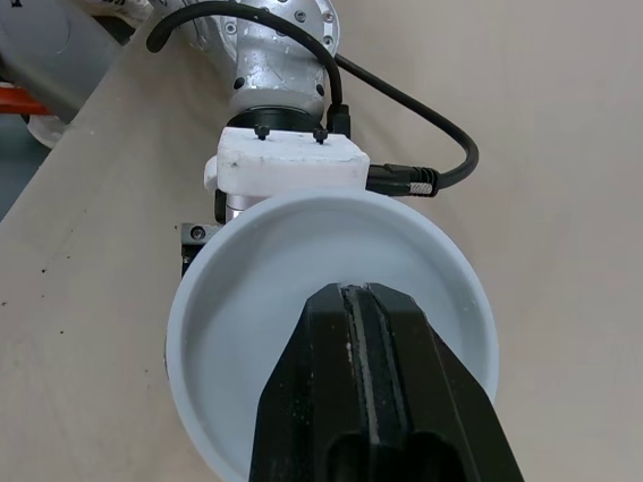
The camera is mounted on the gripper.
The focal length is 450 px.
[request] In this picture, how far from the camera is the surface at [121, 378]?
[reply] Around 20.6 cm
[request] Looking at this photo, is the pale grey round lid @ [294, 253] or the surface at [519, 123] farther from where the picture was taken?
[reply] The surface at [519, 123]
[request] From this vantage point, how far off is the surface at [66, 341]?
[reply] Around 20.5 cm
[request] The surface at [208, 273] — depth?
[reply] Around 9.2 cm
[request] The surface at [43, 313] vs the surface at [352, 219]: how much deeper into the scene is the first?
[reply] Around 10.5 cm
